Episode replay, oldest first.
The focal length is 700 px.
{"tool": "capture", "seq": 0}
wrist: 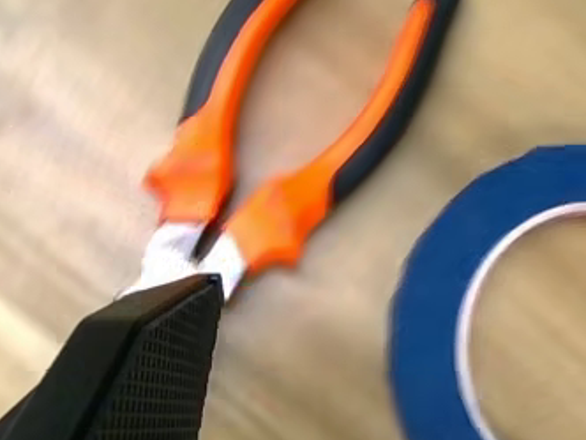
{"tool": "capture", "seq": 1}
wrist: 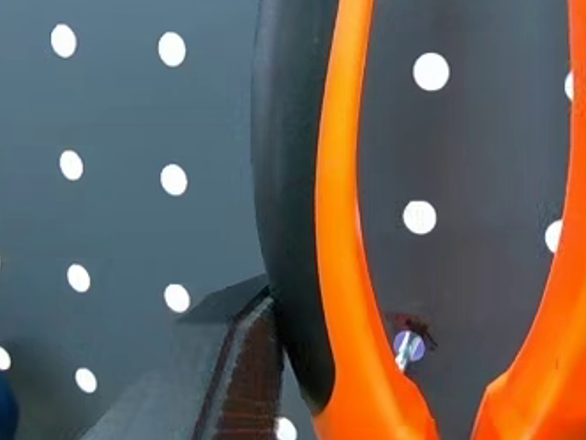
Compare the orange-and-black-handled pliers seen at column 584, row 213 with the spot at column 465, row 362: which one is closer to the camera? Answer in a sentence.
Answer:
In the comparison between the orange-and-black-handled pliers seen at column 584, row 213 and the spot at column 465, row 362, the closer to the camera is the orange-and-black-handled pliers seen at column 584, row 213.
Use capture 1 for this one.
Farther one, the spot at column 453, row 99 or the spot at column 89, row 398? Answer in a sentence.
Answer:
Ranking the spot at column 453, row 99 and the spot at column 89, row 398 by depth, the farther comes out as the spot at column 89, row 398.
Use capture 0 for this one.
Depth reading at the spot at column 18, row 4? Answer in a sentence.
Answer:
Seen from the camera, the spot at column 18, row 4 lies at a depth of 20.2 centimeters.
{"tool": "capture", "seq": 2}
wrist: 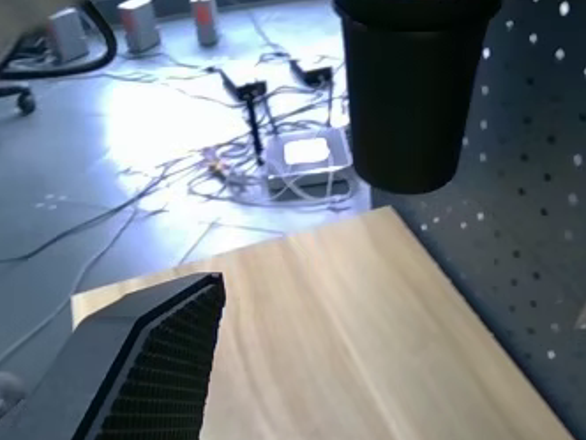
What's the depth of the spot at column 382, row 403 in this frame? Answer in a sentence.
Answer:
Along the camera's viewing axis, the spot at column 382, row 403 is 45.7 centimeters out.
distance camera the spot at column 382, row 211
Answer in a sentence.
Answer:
From the viewpoint of this photo, the spot at column 382, row 211 is 64.1 centimeters away.
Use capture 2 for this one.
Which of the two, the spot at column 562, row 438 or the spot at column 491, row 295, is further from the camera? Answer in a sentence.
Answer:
Depth comparison of the spot at column 562, row 438 and the spot at column 491, row 295: the farther is the spot at column 491, row 295.
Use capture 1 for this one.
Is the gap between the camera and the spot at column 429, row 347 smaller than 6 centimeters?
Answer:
no
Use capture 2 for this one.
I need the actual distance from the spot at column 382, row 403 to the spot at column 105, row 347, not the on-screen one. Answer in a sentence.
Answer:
A string stretched from the spot at column 382, row 403 to the spot at column 105, row 347 would measure 40.3 centimeters.
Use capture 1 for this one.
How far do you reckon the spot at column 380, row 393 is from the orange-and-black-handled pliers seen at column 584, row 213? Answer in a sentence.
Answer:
From the spot at column 380, row 393 to the orange-and-black-handled pliers seen at column 584, row 213 it is 3.2 centimeters.
